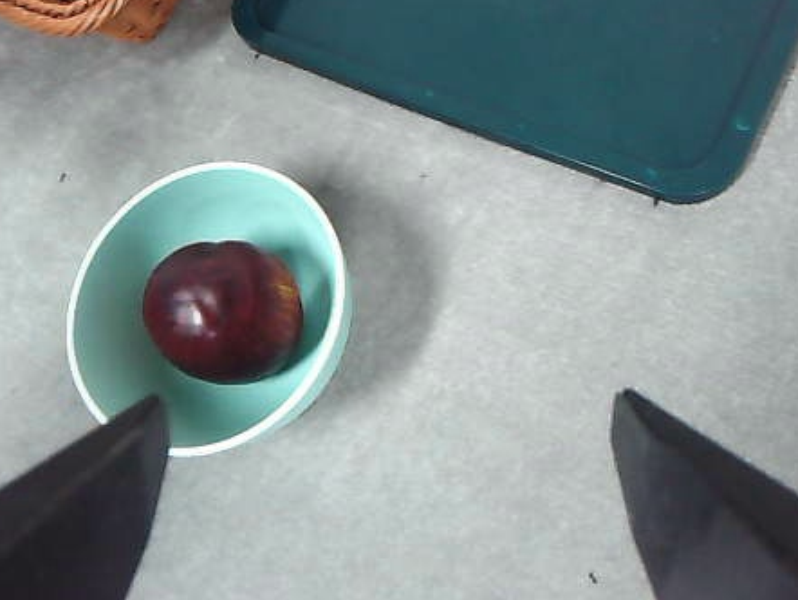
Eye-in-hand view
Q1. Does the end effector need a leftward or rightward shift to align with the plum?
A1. Left

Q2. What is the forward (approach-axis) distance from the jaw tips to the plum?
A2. 17.9 cm

